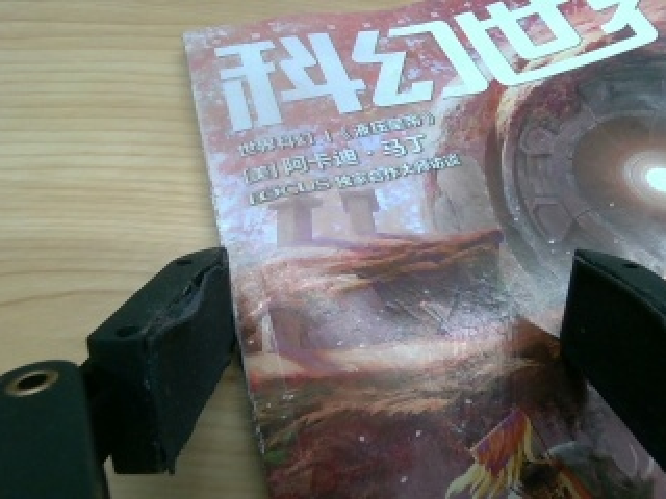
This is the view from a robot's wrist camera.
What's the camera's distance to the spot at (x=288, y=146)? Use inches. Its depth is about 4.9 inches.
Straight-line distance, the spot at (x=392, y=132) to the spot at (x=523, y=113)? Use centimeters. My estimate is 4.0 centimeters.
